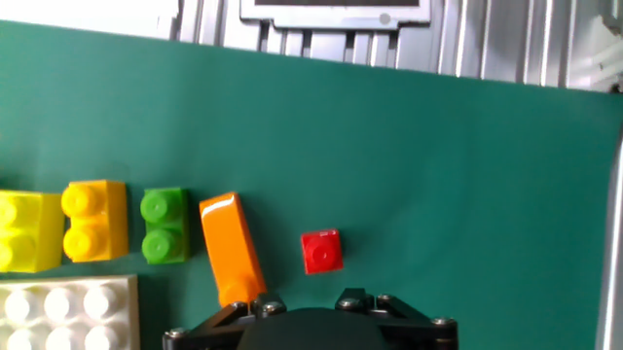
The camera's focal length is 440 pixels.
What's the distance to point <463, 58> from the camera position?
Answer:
40.4 cm.
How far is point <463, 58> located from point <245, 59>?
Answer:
19.9 cm.
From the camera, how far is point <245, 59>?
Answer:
39.9 cm.
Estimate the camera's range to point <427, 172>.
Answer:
39.9 cm.
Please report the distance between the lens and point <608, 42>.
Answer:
39.5 cm.
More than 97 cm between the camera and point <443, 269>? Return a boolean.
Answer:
False
